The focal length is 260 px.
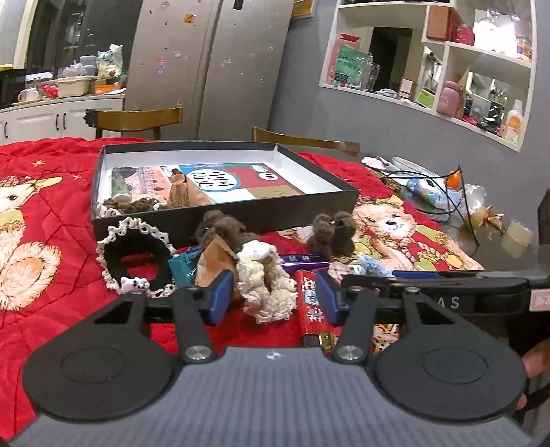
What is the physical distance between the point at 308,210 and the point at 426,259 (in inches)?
6.82

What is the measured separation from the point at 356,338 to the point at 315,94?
1.513m

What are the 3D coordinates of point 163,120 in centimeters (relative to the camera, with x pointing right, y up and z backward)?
(-49.6, 42.1, -100.7)

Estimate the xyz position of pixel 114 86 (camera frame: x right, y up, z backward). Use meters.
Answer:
(-1.149, 0.926, -1.394)

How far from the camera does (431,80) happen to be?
1.780m

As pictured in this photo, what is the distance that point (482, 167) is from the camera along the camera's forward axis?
2.255 feet

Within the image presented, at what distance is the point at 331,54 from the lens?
1.228 m

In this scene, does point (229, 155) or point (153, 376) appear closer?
point (153, 376)

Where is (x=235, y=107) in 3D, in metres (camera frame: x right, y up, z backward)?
(-0.247, 0.668, -1.478)

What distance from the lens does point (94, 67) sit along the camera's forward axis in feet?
4.348

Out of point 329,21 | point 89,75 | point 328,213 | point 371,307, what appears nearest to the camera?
point 371,307

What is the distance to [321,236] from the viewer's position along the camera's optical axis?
0.804ft

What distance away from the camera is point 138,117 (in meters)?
0.940

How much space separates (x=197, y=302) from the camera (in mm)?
98

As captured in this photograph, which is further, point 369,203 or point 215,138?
point 215,138

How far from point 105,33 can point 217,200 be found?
2.179 metres

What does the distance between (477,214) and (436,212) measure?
0.109m

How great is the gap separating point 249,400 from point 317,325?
135mm

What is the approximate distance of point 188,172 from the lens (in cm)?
36.9

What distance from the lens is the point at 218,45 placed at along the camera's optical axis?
1.220 metres

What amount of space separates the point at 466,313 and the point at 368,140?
1149mm

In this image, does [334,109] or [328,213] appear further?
[334,109]

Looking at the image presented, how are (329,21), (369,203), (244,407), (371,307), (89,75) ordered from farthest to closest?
(89,75)
(329,21)
(369,203)
(371,307)
(244,407)
